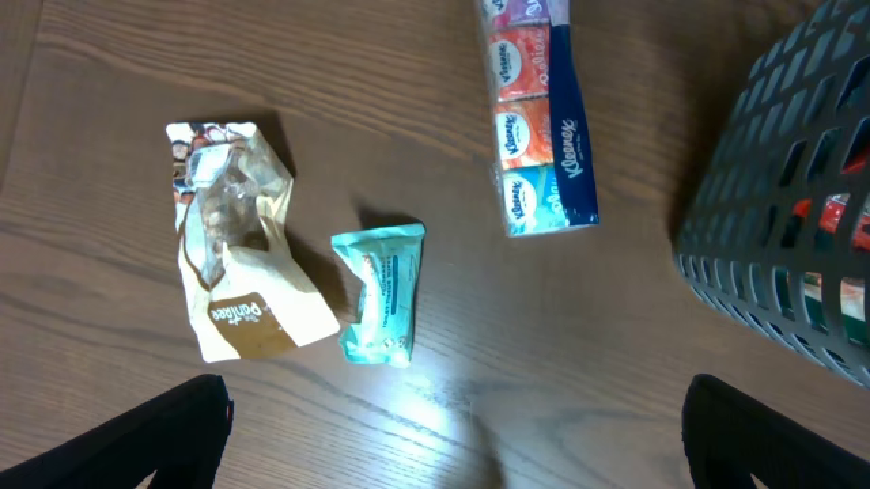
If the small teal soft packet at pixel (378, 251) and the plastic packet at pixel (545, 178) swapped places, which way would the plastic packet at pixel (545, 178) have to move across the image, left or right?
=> left
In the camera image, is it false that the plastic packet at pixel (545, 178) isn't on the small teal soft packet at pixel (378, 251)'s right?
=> yes
